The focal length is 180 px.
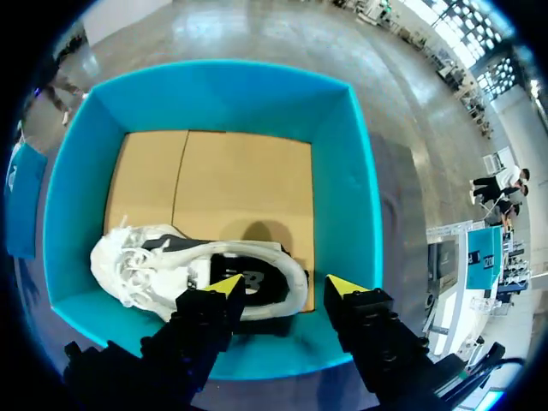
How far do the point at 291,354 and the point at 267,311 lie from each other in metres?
0.050

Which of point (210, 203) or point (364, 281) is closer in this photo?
point (364, 281)

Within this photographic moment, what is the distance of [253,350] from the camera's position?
0.425 feet

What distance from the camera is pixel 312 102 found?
7.90 inches

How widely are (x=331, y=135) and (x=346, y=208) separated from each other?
0.101 m

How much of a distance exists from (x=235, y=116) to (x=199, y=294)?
0.778 feet

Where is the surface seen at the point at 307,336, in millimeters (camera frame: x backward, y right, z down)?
(-163, 24, 138)

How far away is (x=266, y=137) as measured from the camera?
0.276 metres

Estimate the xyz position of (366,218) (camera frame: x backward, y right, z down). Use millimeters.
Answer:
(-151, 73, 7)

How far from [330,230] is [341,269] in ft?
0.168

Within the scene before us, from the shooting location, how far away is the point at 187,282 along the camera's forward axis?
5.02 inches

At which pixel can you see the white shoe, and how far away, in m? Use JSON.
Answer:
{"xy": [170, 265], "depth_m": 0.129}

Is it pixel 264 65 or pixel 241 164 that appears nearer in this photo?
pixel 264 65

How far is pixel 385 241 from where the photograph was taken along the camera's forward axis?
30.7cm

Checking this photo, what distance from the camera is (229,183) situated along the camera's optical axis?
0.815 feet

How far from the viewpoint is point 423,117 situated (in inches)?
79.66

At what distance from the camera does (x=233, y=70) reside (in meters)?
0.147

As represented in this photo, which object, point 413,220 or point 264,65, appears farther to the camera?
point 413,220
